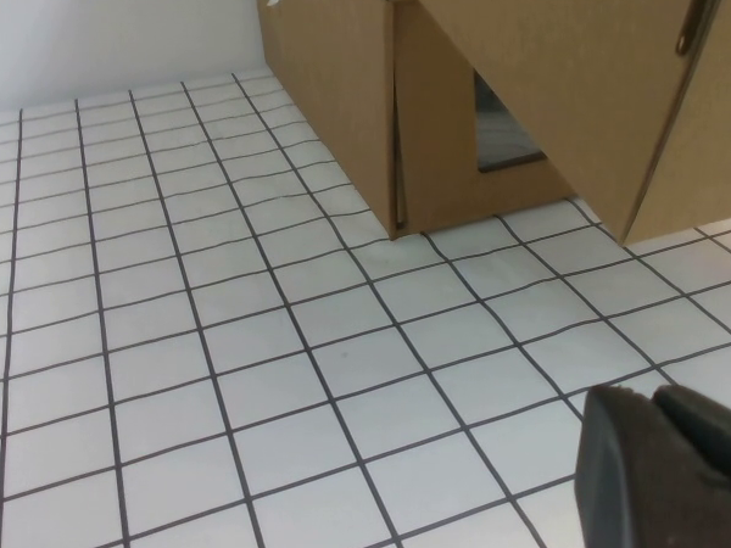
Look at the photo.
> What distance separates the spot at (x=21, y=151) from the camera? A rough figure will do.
About 63 centimetres.
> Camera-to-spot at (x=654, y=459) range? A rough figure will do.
About 9 centimetres.
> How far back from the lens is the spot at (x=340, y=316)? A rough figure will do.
About 40 centimetres.
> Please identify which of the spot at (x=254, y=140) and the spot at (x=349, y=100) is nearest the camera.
The spot at (x=349, y=100).
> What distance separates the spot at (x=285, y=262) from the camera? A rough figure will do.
About 45 centimetres.
